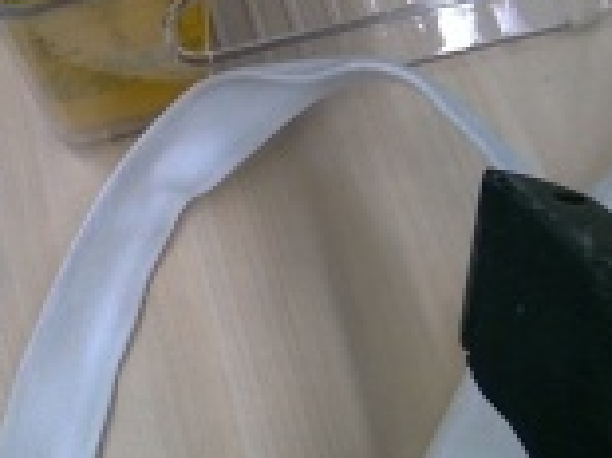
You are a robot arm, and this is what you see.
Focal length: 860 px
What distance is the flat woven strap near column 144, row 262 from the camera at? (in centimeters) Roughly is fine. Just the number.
21
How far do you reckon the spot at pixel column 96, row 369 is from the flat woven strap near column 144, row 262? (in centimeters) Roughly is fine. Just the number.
3
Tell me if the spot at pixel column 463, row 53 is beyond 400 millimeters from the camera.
Nope.
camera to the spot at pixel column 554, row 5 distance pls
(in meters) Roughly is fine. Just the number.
0.24
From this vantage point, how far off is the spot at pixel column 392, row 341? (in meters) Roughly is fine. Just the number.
0.21
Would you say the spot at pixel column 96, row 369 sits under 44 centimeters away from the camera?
Yep.
